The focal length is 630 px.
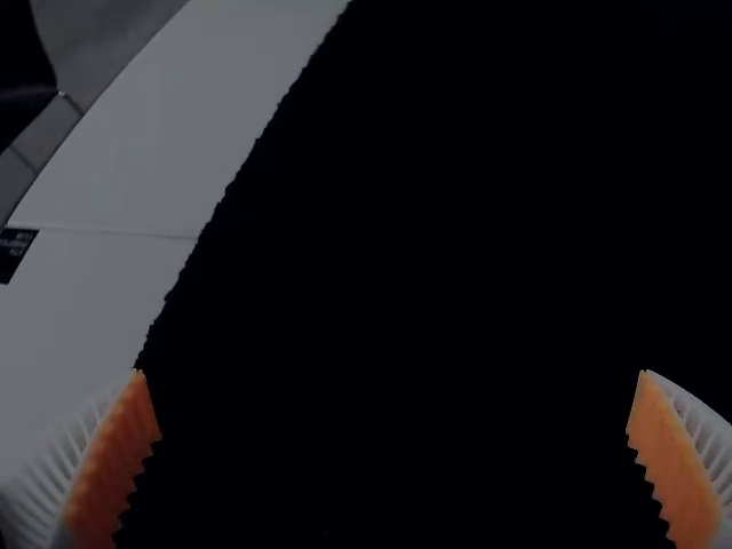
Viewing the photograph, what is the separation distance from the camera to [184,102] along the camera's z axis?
0.432 meters

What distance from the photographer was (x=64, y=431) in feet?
0.353

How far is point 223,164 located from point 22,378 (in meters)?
0.185

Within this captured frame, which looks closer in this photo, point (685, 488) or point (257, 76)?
point (685, 488)

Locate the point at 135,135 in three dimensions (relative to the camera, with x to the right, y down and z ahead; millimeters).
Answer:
(-195, -111, 417)

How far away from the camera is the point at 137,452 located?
126 mm

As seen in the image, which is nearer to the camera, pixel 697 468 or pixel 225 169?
pixel 697 468

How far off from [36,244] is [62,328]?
0.302ft

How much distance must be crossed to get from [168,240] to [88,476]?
0.844ft

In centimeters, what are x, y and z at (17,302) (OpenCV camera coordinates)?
(-24.0, 1.0, 32.6)

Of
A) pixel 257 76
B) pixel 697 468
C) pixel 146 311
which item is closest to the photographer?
pixel 697 468

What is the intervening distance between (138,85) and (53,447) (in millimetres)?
443

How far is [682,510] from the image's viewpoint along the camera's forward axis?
8.6 centimetres

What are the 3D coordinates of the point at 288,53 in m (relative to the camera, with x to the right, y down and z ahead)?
(-0.085, -0.180, 0.452)

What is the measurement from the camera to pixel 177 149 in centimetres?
39.4

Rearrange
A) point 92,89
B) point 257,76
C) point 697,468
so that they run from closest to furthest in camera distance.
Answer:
point 697,468 → point 257,76 → point 92,89

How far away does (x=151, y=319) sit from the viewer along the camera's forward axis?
306mm

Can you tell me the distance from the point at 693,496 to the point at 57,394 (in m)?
0.299

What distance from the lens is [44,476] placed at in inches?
3.76

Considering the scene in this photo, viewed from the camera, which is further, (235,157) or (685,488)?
(235,157)

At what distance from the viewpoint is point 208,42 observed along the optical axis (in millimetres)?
492

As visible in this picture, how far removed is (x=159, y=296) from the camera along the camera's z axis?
1.032 ft

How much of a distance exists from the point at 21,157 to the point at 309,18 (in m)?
1.546
